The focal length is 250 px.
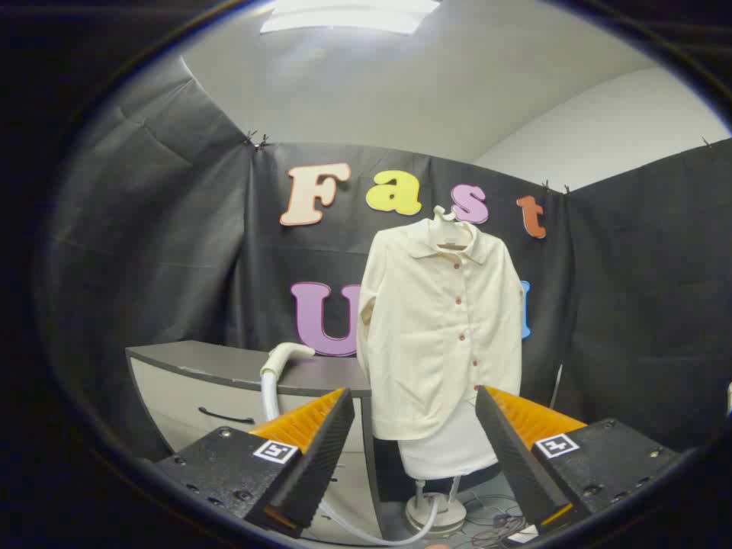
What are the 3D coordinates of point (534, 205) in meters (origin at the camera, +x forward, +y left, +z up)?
(1.119, -0.914, 0.466)

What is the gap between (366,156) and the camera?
3.546 feet

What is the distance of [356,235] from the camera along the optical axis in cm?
99.6

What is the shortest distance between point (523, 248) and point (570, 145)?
3.906ft

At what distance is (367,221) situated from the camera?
1.011 meters

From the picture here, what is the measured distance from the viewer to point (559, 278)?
100.0 centimetres

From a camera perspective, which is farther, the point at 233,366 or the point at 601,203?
the point at 601,203

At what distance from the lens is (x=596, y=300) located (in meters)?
0.847

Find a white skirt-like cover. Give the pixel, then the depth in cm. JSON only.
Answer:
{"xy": [451, 450], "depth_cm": 46.5}

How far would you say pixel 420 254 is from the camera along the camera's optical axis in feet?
1.973

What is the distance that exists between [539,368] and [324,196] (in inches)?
53.30

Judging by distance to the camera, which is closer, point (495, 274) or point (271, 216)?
point (495, 274)

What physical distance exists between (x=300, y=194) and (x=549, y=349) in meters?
1.444

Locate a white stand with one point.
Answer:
(437, 512)

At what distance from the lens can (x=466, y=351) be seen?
0.561 meters

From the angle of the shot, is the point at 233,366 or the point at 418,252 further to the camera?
the point at 418,252

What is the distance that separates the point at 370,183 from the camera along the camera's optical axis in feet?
3.453

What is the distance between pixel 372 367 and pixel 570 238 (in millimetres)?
1350

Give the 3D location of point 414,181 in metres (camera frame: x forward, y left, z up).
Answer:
(1.081, -0.208, 0.500)

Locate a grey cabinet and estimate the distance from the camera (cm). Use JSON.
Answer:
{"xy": [218, 385], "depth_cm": 38.0}

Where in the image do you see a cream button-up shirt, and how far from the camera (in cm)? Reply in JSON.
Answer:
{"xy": [443, 328], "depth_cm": 58.1}
